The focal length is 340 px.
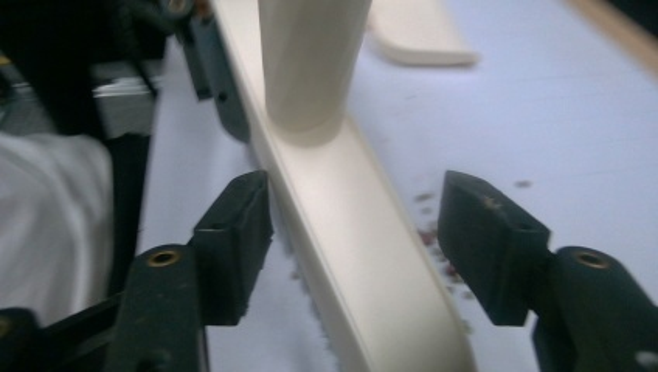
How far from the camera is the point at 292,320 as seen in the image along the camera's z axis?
0.19m

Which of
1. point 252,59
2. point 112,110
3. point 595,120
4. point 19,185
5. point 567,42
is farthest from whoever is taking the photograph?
point 112,110

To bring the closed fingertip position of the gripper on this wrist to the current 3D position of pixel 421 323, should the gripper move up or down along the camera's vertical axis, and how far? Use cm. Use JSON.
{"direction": "down", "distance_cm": 2.5}

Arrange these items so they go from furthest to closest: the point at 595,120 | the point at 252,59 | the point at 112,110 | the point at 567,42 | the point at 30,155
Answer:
the point at 112,110 → the point at 567,42 → the point at 595,120 → the point at 30,155 → the point at 252,59

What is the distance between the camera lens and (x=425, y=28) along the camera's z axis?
0.38 metres

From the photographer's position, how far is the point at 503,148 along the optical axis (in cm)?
28.1

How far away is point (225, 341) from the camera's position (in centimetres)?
18.1

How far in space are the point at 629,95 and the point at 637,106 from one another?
1.7 cm

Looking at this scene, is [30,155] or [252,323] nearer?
[252,323]

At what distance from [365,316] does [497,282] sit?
3.1 cm

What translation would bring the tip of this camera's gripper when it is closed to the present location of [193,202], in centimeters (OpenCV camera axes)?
(-10.1, 0.5, 11.8)

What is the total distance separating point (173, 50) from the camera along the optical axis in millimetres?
329

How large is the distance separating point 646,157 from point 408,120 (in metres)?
0.20

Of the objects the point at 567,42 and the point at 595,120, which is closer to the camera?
the point at 595,120

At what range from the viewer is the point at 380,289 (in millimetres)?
80

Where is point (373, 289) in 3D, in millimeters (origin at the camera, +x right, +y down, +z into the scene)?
(11, 25, 80)

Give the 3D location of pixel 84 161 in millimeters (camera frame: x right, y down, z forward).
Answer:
(-214, -21, 294)

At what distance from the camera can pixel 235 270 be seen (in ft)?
0.24

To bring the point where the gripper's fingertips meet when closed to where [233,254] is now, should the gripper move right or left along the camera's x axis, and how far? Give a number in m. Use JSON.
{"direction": "left", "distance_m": 0.029}

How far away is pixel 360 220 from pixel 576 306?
0.156 ft

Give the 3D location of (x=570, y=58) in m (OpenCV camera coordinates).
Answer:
(0.268, -0.142, 0.371)

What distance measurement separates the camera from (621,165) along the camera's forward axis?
279 mm

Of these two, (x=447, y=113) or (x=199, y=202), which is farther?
(x=447, y=113)

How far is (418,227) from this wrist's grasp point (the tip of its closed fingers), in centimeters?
13.0

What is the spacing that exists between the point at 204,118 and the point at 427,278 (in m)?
0.24

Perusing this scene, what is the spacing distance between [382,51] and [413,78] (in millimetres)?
44

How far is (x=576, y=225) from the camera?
24.1cm
